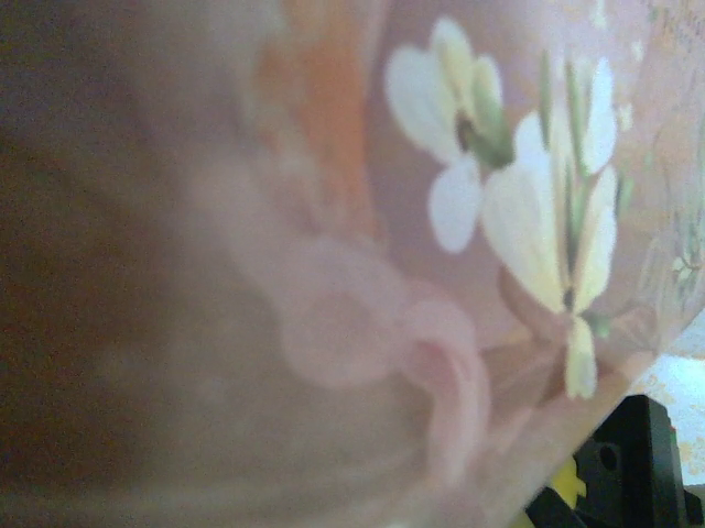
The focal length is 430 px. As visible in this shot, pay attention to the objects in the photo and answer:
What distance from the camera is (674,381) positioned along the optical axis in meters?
0.563

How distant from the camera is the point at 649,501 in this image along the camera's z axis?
0.354 feet

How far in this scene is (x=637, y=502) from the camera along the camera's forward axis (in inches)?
4.29

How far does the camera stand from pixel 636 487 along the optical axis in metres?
0.110

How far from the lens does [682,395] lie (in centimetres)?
56.2
